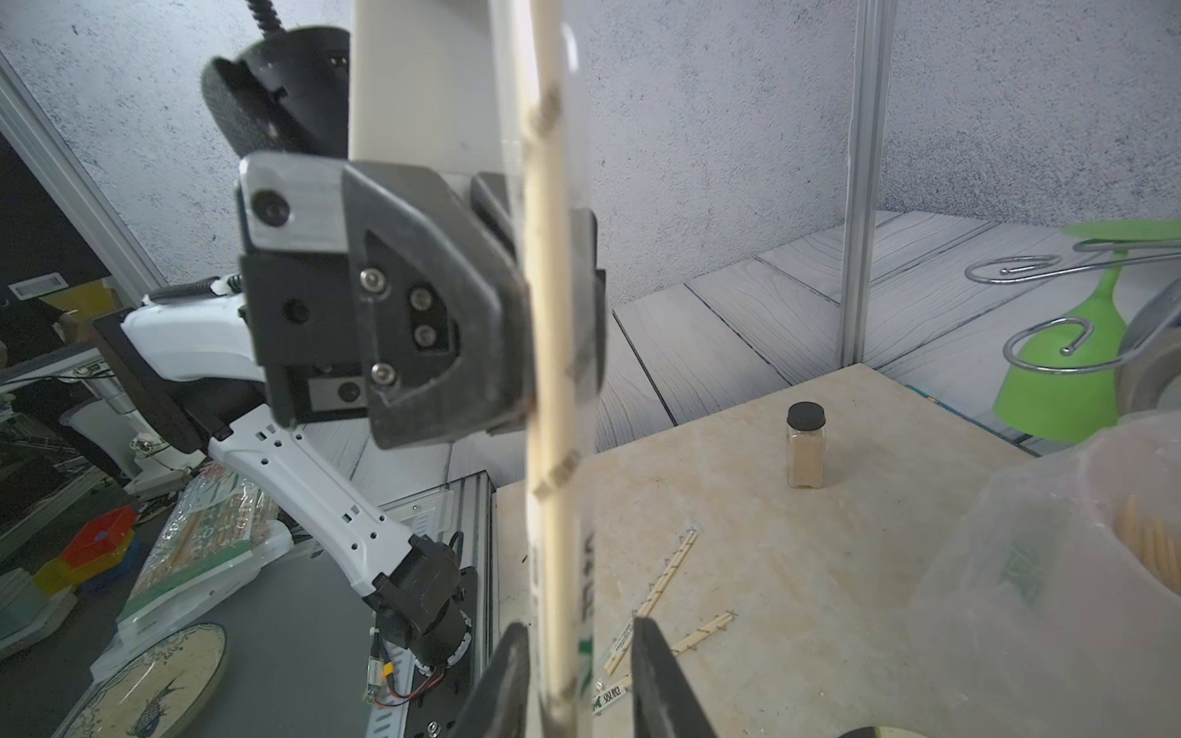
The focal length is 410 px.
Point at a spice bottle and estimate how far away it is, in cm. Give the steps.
Pixel: (806, 413)
Endpoints: (806, 401), (806, 487)
Apparent size = 487 - 401 = 86 px
Actual size: about 10.9 cm
Distance from the camera = focal length * actual size / apparent size = 410 * 10.9 / 86 = 52.0 cm
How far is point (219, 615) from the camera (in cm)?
60.1
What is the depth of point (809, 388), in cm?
71.2
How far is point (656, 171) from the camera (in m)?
0.584
